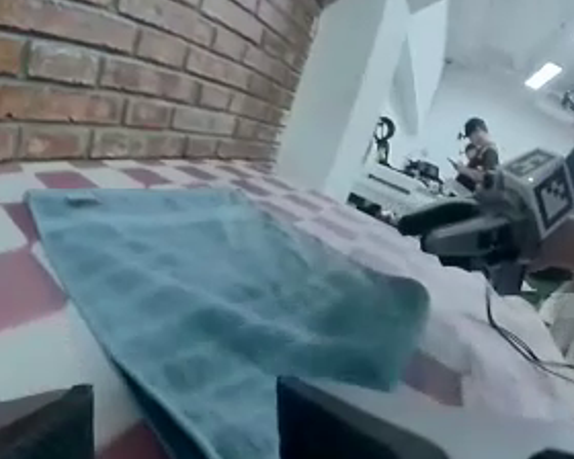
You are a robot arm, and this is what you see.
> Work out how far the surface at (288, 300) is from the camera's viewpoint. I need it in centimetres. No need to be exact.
The surface at (288, 300) sits about 22 centimetres away.
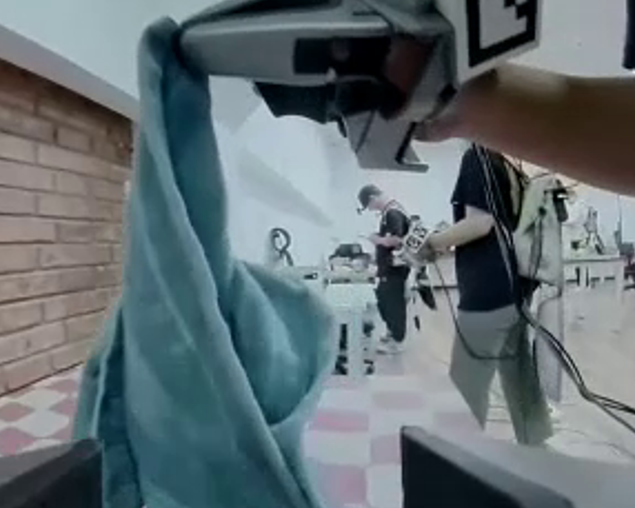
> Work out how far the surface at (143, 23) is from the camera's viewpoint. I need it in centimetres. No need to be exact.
The surface at (143, 23) sits about 76 centimetres away.
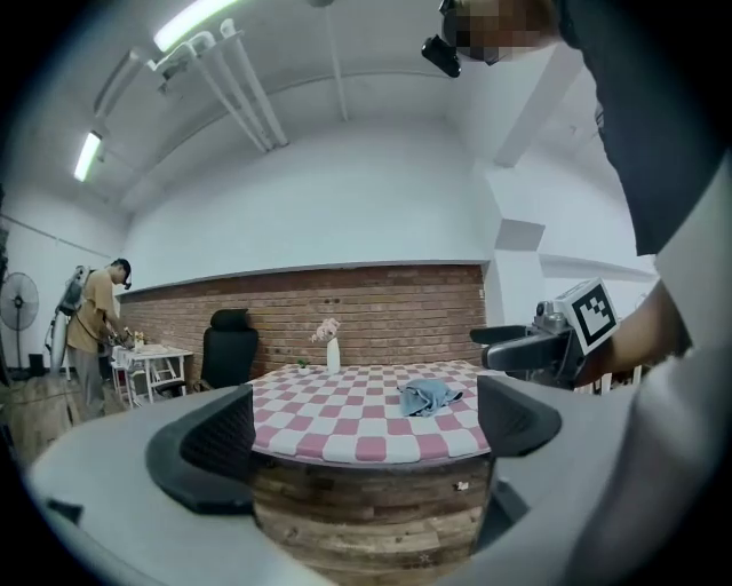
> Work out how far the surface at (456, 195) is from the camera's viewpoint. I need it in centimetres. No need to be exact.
The surface at (456, 195) sits about 112 centimetres away.
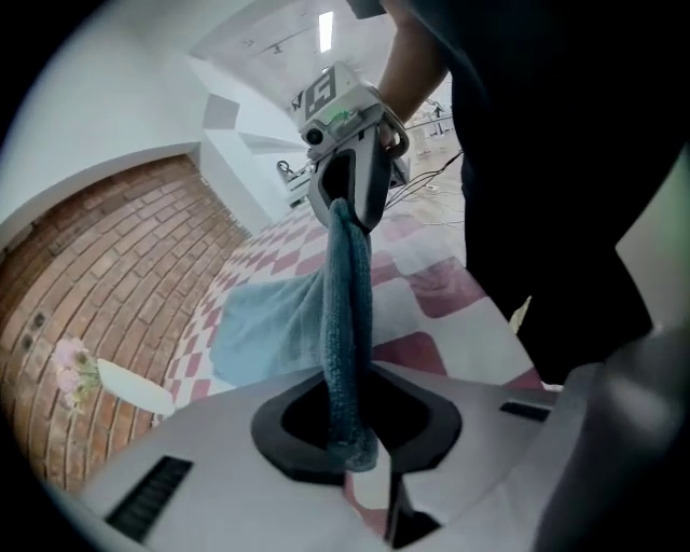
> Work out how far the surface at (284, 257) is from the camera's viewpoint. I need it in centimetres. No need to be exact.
The surface at (284, 257) sits about 40 centimetres away.
